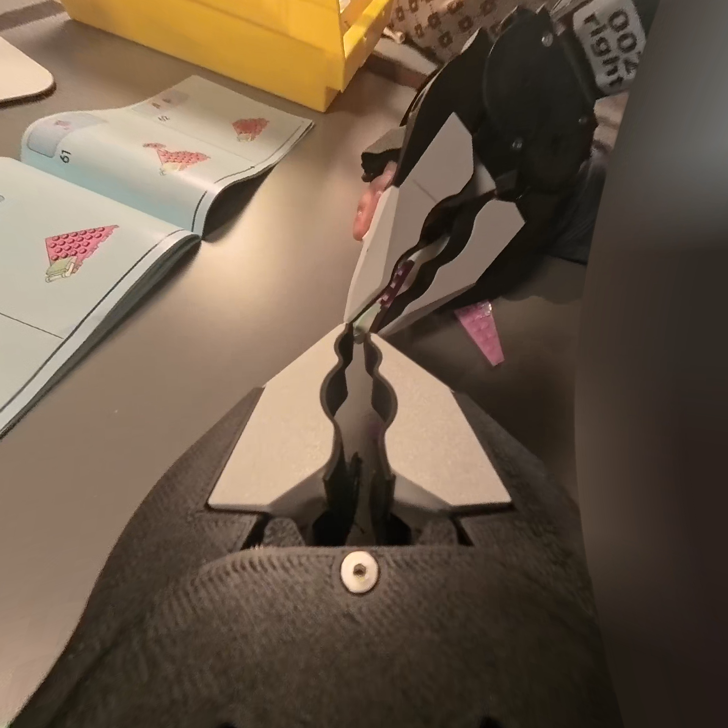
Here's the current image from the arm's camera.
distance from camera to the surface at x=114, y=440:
13.9 centimetres.
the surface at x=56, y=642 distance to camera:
10.6 centimetres.
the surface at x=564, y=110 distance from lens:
14.8 centimetres.
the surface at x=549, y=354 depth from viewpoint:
21.9 centimetres.
